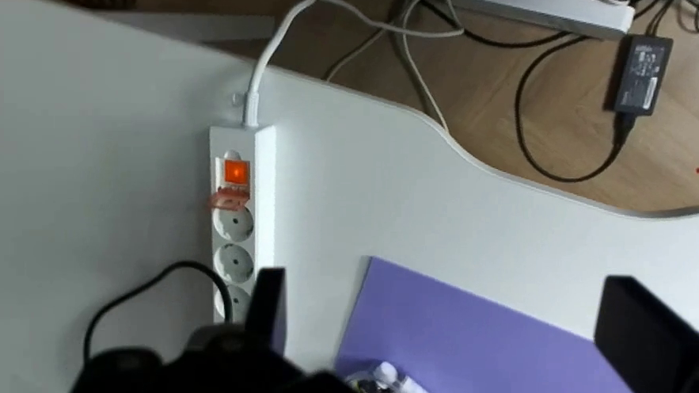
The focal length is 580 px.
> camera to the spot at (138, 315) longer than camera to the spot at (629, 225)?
Yep
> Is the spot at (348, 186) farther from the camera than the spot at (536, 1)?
Nope
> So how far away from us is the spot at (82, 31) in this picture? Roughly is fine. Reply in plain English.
Roughly 22 inches from the viewpoint.
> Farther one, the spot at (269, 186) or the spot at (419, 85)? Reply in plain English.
That's the spot at (419, 85).
